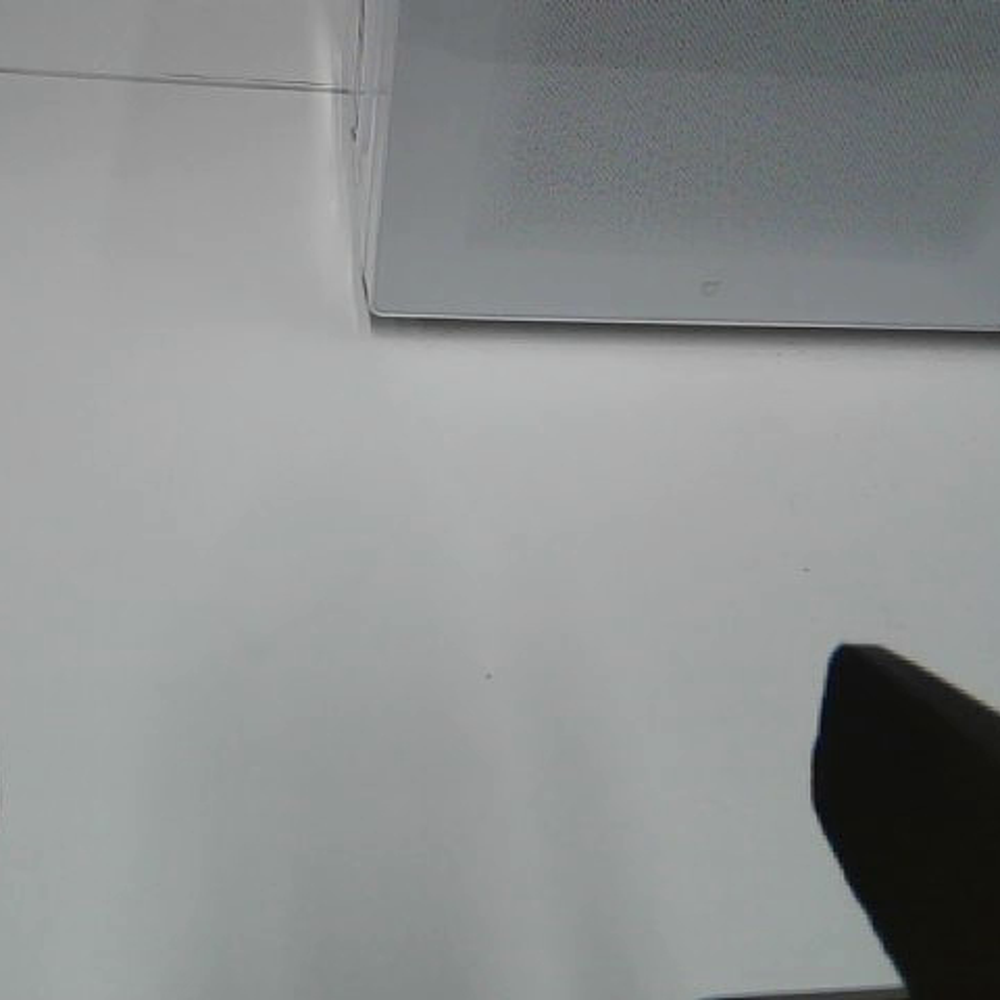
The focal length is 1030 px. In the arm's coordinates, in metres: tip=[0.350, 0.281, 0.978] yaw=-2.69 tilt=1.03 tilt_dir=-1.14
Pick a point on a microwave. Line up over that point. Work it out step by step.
Microwave: pixel (603, 161)
Where the gripper would land: below the picture
Error right in the picture ≈ 0.101 m
Error up in the picture ≈ 0.340 m
Picture right, in the arm's axes = (cos(yaw), sin(yaw)) = (cos(-2.69), sin(-2.69)) = (-0.900, -0.436)
Picture up, in the arm's axes = (-sin(yaw), cos(yaw)) = (0.436, -0.900)
Move = error right × picture right + error up × picture up = 0.101 × (-0.900, -0.436) + 0.340 × (0.436, -0.900) = (0.057, -0.350) m
Goal = tip + move = (0.350, 0.281) + (0.057, -0.350) = (0.407, -0.069) m
Length of the move = √(0.057² + (-0.350)²) = 0.355 m
Lined up before moving (within 0.02 m)? 0.355 ≥ 0.02, so no
